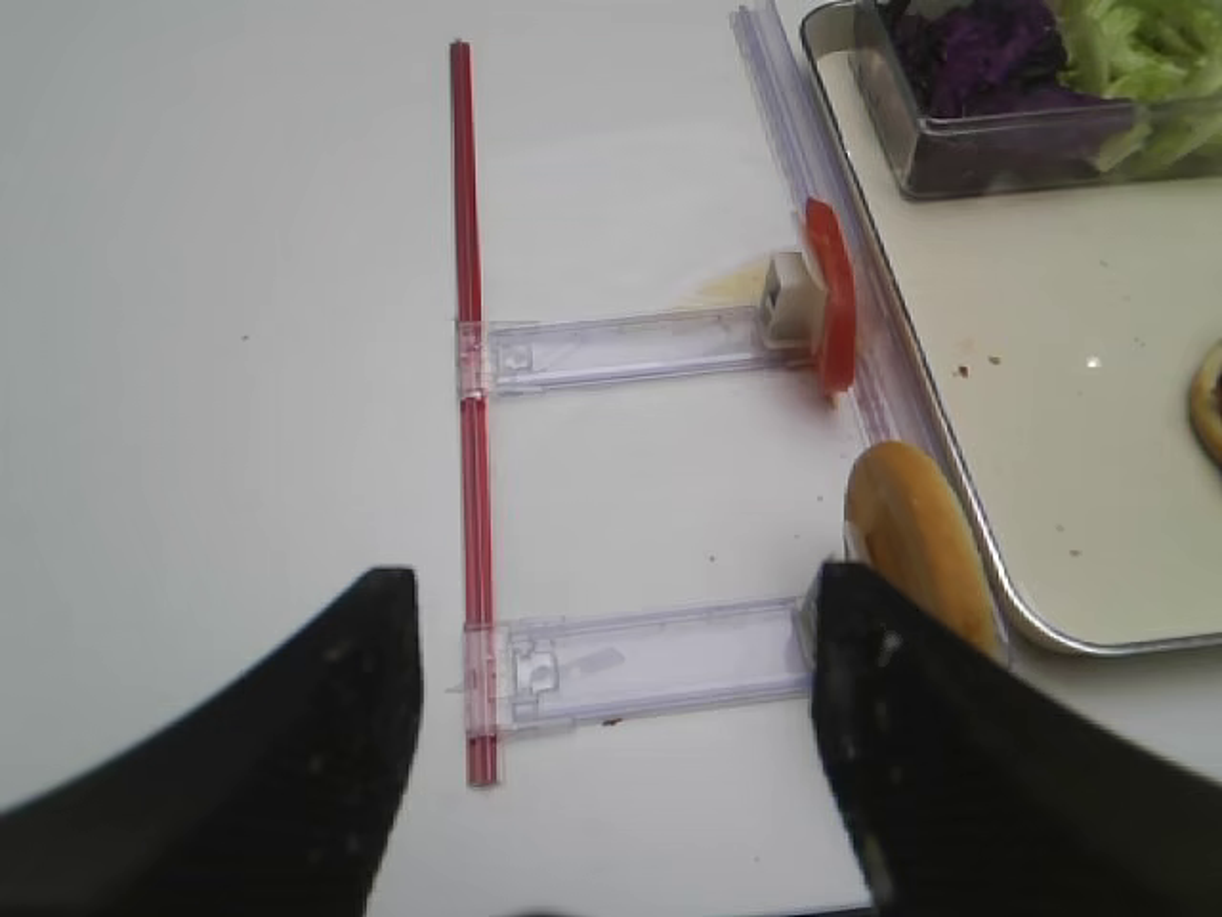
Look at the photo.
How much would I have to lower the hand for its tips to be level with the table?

The drop is 21.3 centimetres.

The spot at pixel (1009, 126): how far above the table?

It's 3.8 centimetres up.

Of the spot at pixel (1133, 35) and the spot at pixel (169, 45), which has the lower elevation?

It's the spot at pixel (169, 45).

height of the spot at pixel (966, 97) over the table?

Its height is 3.2 centimetres.

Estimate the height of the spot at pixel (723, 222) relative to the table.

It's 0.0 centimetres up.

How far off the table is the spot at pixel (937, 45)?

It's 2.7 centimetres up.

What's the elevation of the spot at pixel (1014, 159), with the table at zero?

It's 2.0 centimetres up.

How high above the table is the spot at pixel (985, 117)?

Its height is 4.1 centimetres.

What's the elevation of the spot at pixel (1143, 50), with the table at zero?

It's 3.3 centimetres up.

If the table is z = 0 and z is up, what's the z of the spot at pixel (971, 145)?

It's 3.1 centimetres up.

